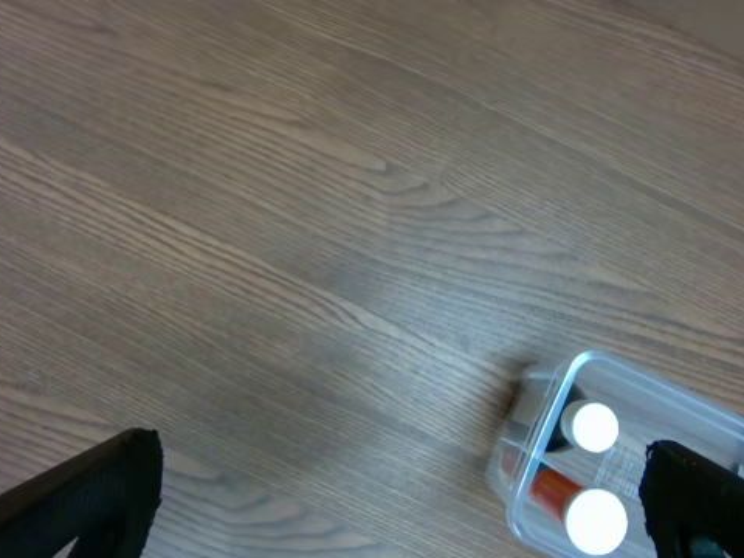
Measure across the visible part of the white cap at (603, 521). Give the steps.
Actual size ≈ 3.5 cm
Edge pixels: (564, 521), (626, 521)
Size in pixels = 626 - 564 = 62 px
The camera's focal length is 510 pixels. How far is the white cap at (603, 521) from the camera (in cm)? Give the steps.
Depth = focal length * actual size / size in pixels = 510 * 3.5 / 62 = 28.8 cm
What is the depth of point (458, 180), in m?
0.44
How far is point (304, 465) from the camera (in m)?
0.39
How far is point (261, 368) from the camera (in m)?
0.40
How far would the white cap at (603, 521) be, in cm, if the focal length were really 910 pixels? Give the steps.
Depth = focal length * actual size / size in pixels = 910 * 3.5 / 62 = 51.4 cm
